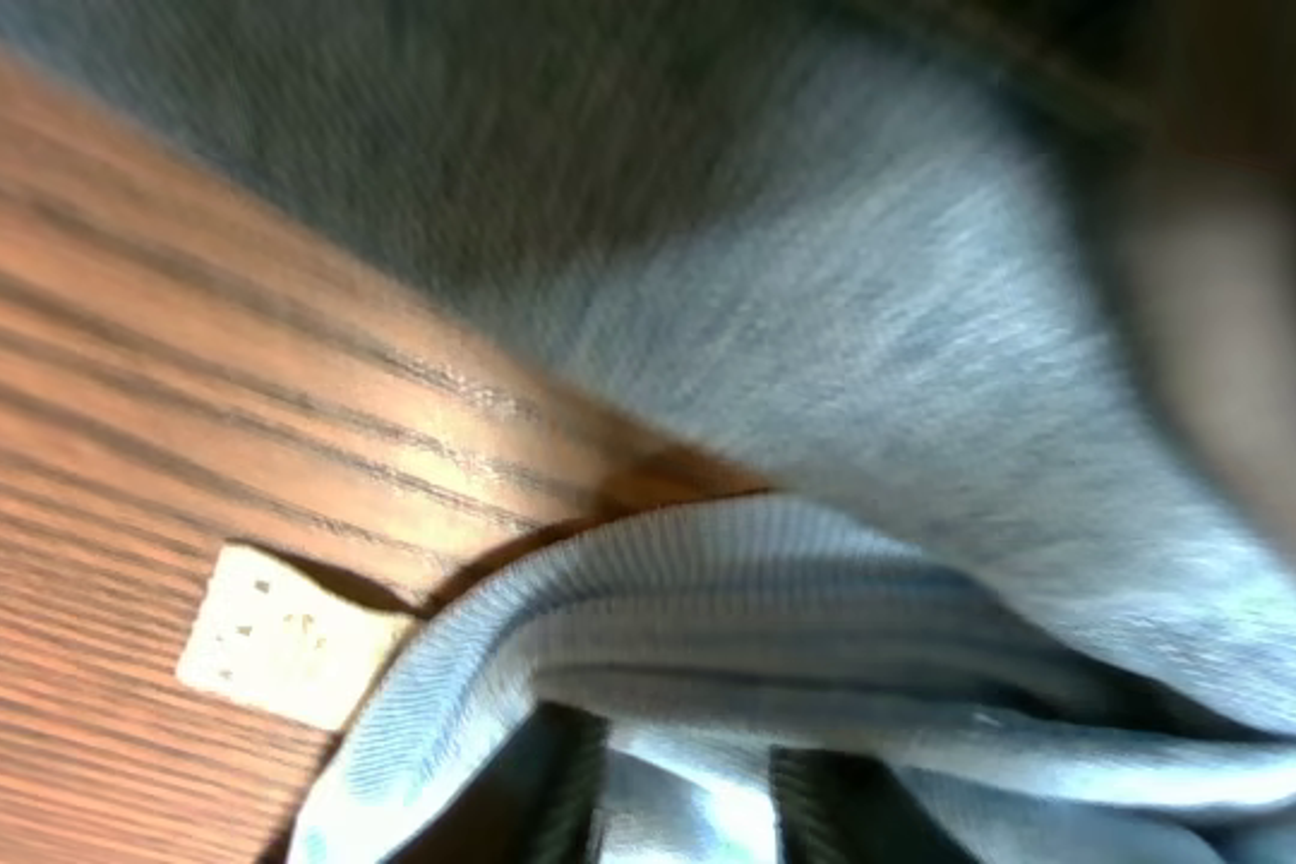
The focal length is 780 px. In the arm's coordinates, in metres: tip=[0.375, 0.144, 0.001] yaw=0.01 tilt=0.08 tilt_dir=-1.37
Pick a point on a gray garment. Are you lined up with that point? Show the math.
Gray garment: at (716, 193)
Where the gripper would land: (686, 710)
Offset right in the image ≈ 0.003 m
Offset up in the image ≈ 0.061 m
Image right, in the arm's axes = (cos(yaw), sin(yaw)) = (cos(0.01), sin(0.01)) = (1.000, 0.010)
Image up, in the arm's axes = (-sin(yaw), cos(yaw)) = (-0.010, 1.000)
Move = offset right × image right + offset up × image up = 0.003 × (1.000, 0.010) + 0.061 × (-0.010, 1.000) = (0.002, 0.061) m
Target = tip + move = (0.375, 0.144) + (0.002, 0.061) = (0.377, 0.205) m
Length of the move = √(0.002² + 0.061²) = 0.061 m
Lined up (within 0.02 m)? 0.061 ≥ 0.02, so no
